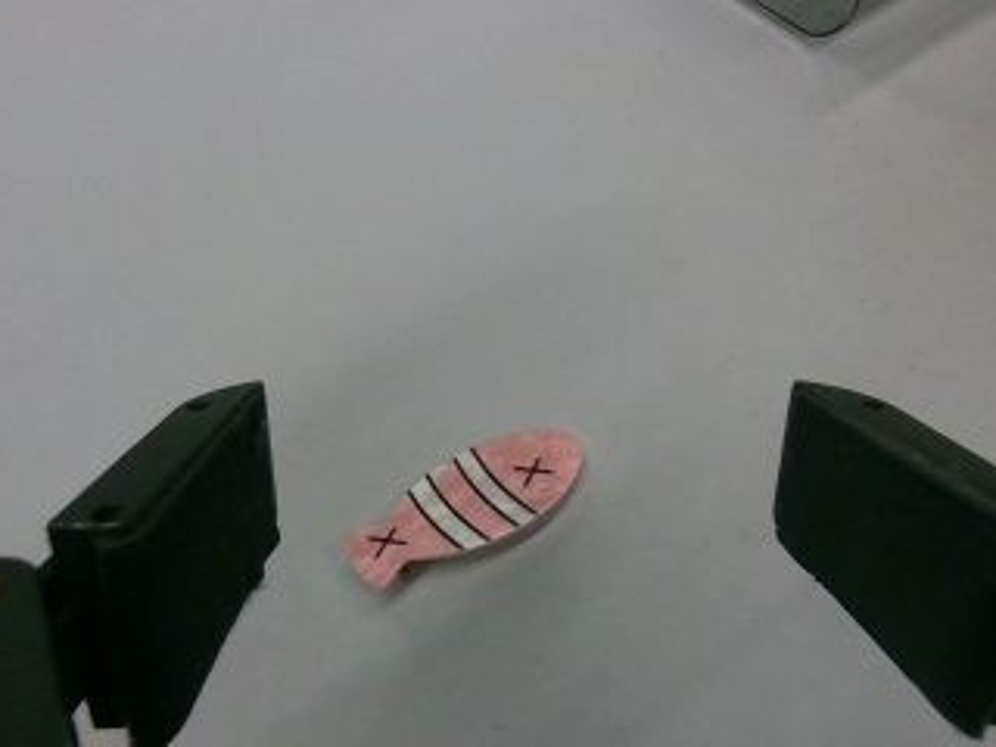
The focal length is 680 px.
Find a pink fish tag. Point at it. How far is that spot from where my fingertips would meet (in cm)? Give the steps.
Where the fingertips would meet: at (530, 418), depth ≈ 11.4 cm
Pink fish tag: at (499, 487), depth ≈ 15.6 cm
Ahead = object depth - fingertip depth = 15.6 - 11.4 = 4.2 cm
Right of the fingertips ≈ -0.4 cm
Down from the fingertips ≈ 1.9 cm
Total distance = √(ahead² + right² + down²) = √(4.2² + (-0.4)² + 1.9²) = 4.6 cm
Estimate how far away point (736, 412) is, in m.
0.160
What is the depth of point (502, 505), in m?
0.154
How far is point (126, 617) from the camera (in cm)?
6.4
